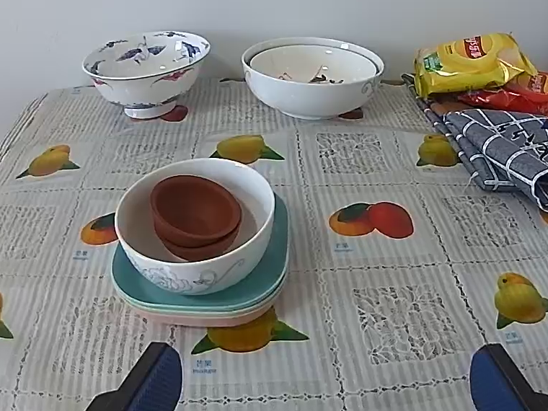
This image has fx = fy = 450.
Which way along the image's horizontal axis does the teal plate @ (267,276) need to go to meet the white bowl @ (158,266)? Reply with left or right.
left
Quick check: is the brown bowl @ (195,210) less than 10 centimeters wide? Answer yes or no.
Yes.
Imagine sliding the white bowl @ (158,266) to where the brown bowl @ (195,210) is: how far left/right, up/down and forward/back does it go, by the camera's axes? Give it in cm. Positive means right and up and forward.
0.7, 4.0, 6.3
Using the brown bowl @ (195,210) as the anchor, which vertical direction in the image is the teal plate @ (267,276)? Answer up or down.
down
